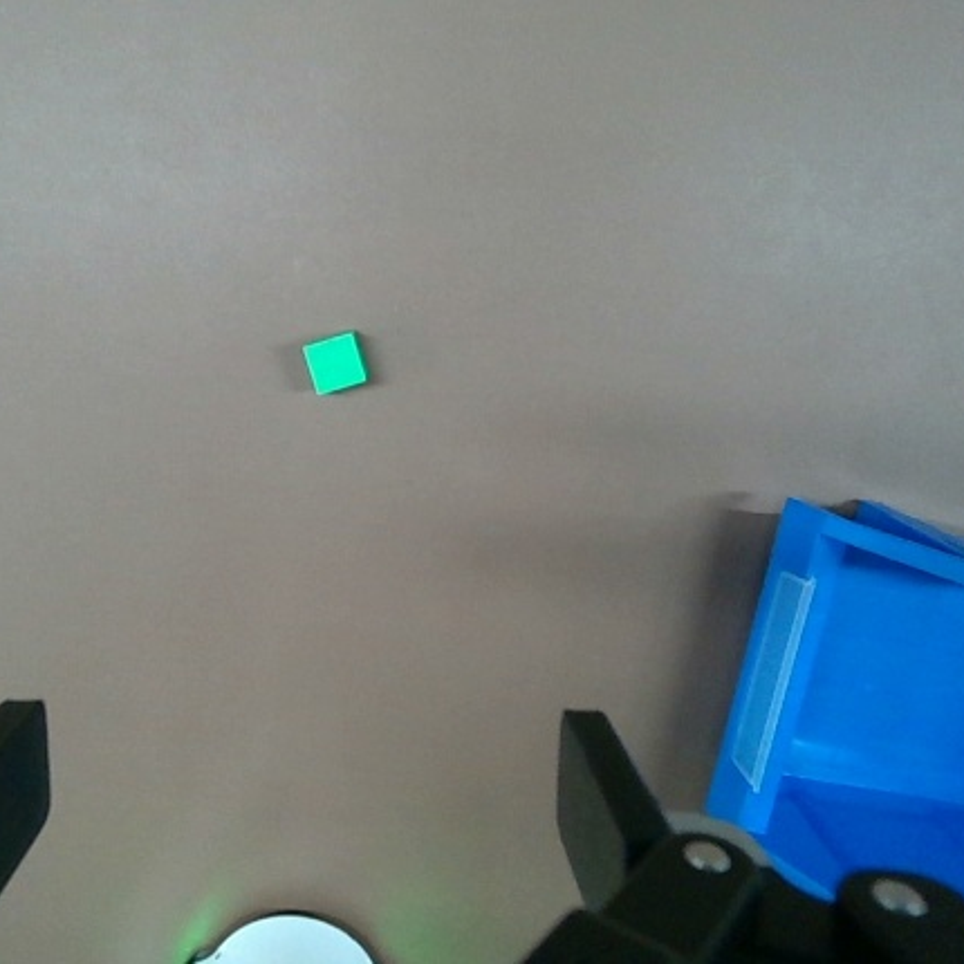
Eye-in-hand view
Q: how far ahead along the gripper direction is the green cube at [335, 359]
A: To be level with the green cube at [335, 359], the gripper must still advance 433 millimetres.
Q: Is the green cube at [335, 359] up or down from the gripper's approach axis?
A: To aim directly at the green cube at [335, 359], the end effector must shift, in its own frame, up.
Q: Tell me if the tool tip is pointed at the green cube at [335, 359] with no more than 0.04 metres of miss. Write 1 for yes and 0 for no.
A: 0
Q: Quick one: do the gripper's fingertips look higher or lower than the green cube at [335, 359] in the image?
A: The gripper's fingertips are lower in the image.
